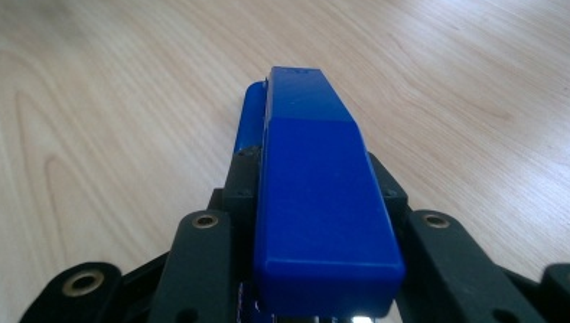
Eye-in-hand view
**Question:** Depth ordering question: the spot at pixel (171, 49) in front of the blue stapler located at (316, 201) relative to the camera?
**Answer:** Nope.

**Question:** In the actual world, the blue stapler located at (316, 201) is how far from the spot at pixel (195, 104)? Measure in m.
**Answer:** 0.117 metres.

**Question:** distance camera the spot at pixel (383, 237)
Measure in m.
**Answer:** 0.066 metres.

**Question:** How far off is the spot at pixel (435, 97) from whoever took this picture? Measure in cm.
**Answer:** 19.7 centimetres.

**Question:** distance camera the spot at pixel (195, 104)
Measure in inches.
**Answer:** 6.6 inches.

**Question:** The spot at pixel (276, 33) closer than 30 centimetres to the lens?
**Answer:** Yep.

